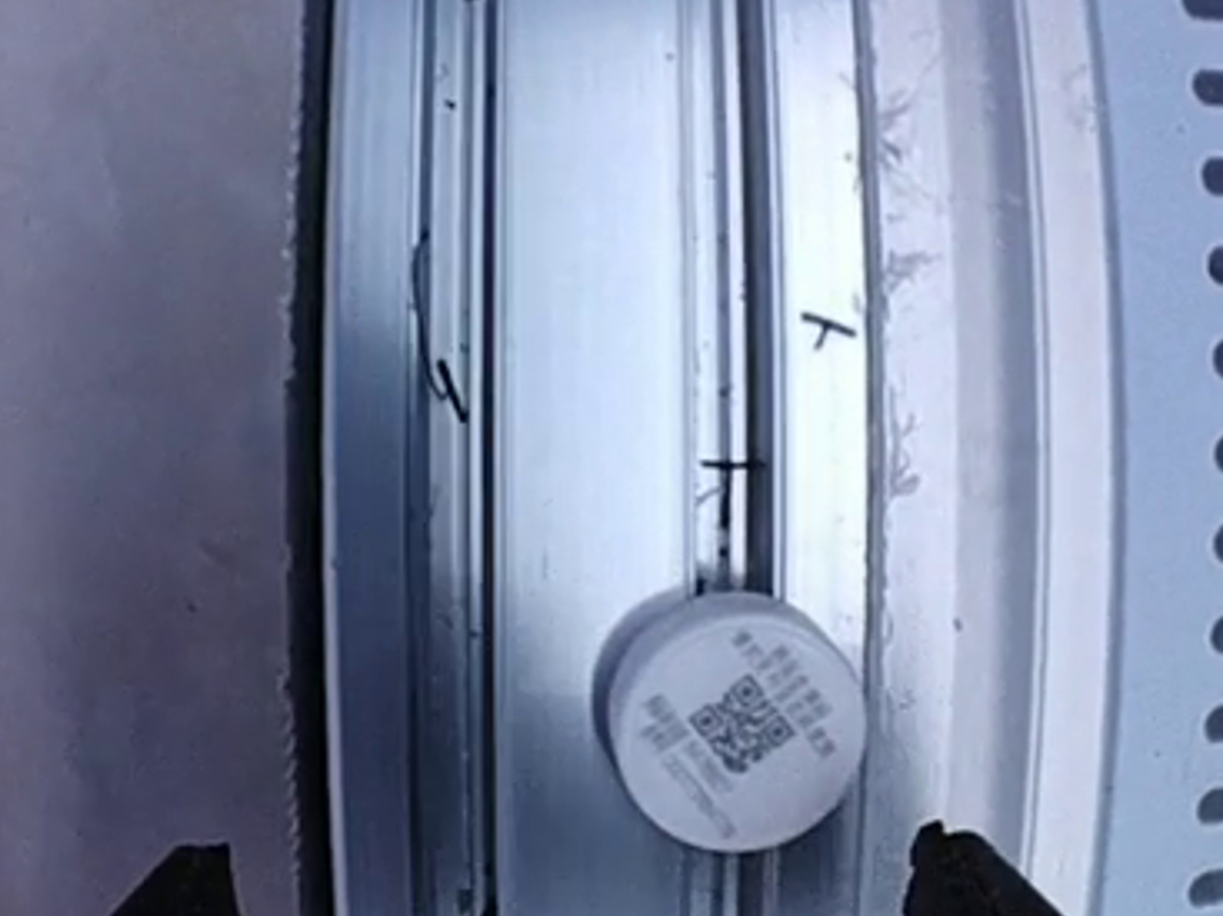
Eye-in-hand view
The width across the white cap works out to 25 mm.
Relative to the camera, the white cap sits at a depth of 113 mm.
